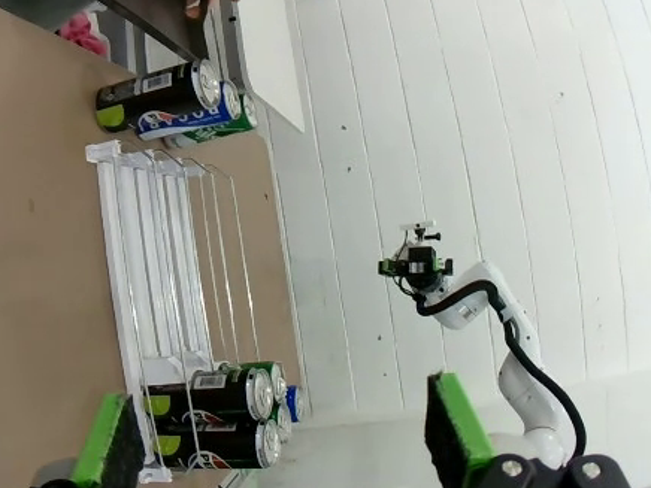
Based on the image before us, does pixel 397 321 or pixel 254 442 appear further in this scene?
pixel 397 321

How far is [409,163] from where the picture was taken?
210.9cm

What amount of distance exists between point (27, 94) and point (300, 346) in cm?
184.4

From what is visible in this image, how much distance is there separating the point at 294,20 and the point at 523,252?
136.0 centimetres

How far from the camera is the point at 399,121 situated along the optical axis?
6.951ft

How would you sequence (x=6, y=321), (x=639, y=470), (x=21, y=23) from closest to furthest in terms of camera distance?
(x=6, y=321), (x=21, y=23), (x=639, y=470)

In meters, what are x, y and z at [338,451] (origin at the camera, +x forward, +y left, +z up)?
(2.156, -0.059, -0.869)

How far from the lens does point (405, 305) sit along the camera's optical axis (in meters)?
2.114

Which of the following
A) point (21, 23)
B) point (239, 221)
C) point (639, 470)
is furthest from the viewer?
point (639, 470)

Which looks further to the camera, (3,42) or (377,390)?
(377,390)

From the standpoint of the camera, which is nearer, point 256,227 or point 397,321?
point 256,227

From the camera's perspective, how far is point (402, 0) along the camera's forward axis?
2117 mm

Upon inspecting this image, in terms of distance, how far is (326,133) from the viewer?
2169 mm

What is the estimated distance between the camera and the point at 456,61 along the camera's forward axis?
207.7cm

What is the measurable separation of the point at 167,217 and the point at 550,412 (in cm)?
81.6

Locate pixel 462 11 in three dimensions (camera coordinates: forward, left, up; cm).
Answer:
(207.2, -58.1, 96.7)

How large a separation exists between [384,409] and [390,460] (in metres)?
0.223

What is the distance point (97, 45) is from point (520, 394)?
1.740 m

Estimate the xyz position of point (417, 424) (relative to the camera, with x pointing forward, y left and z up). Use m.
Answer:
(2.095, -0.376, -0.732)

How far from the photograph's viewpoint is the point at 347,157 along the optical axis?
2.154 m

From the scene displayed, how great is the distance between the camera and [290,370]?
45.54 inches

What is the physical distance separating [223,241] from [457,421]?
80.0 centimetres

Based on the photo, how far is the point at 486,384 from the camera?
81.06 inches
